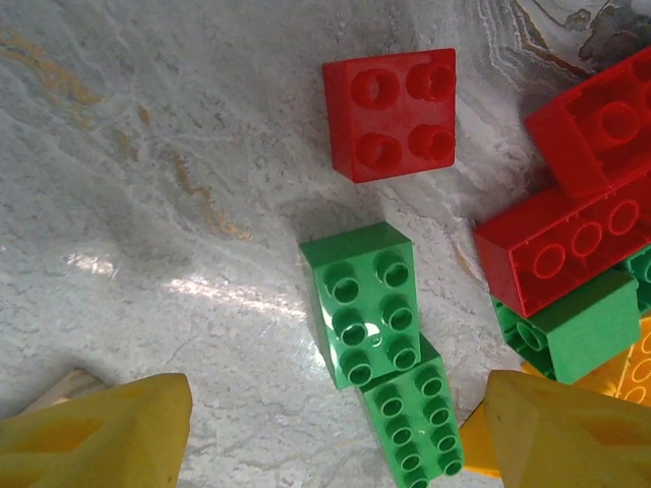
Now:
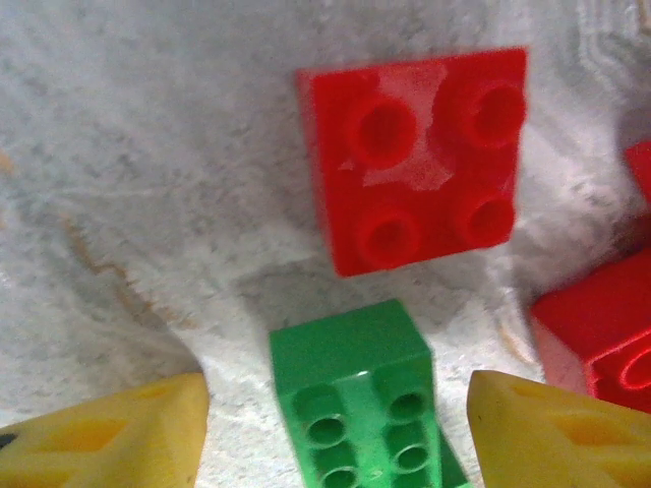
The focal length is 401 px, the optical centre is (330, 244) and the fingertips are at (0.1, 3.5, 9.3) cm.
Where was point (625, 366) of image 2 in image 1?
[535, 259]
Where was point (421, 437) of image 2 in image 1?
[406, 303]
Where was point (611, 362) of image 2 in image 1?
[525, 256]
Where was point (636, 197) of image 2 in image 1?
[536, 154]
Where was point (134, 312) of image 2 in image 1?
[211, 225]
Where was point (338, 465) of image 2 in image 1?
[352, 322]
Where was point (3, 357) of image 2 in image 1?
[120, 256]
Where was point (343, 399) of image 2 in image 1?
[356, 273]
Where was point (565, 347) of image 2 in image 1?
[496, 247]
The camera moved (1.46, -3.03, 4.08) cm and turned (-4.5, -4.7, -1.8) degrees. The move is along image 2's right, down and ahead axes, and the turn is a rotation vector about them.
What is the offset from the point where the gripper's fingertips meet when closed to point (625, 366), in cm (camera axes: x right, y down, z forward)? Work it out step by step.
In image 1: (535, 259)
Lens distortion: small
With the camera's turn undone = (535, 259) rotated by (4.5, 4.7, 1.8) degrees = (578, 235)
Parallax in y = 235 - 366 = -131 px
Pixels from centre = 235 - 244 = -9 px
Depth = (focal length * move down - pixels from centre * move ahead) / parallax = (401 * (-3.03) - (-9) * 4.08) / (-131) = (-1215.03 - (-36.72)) / (-131) = -1178.31 / (-131) = 9.0 cm
Right of the camera = (x - centre x) * depth / focal length = (625 - 330) * 9.0 / 401 = 6.6 cm
Down from the camera = (y - centre y) * depth / focal length = (366 - 244) * 9.0 / 401 = 2.7 cm
From the fingertips = (right, down, depth) - fingertips = (6.6, 2.7, 9.0) - (0.1, 3.5, 9.3) = (6.5, -0.8, -0.3) cm
Between the fingers? no
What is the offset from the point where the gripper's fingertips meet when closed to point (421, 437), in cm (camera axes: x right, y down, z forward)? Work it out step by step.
In image 1: (406, 303)
Lens distortion: small
With the camera's turn undone = (406, 303) rotated by (4.5, 4.7, 1.8) degrees = (438, 275)
Parallax in y = 275 - 437 = -162 px
Pixels from centre = 275 - 244 = 31 px
Depth = (focal length * move down - pixels from centre * move ahead) / parallax = (401 * (-3.03) - 31 * 4.08) / (-162) = (-1215.03 - 126.48) / (-162) = -1341.51 / (-162) = 8.3 cm
Right of the camera = (x - centre x) * depth / focal length = (421 - 330) * 8.3 / 401 = 1.9 cm
Down from the camera = (y - centre y) * depth / focal length = (437 - 244) * 8.3 / 401 = 4.0 cm
From the fingertips = (right, down, depth) - fingertips = (1.9, 4.0, 8.3) - (0.1, 3.5, 9.3) = (1.8, 0.5, -1.0) cm
Between the fingers? yes
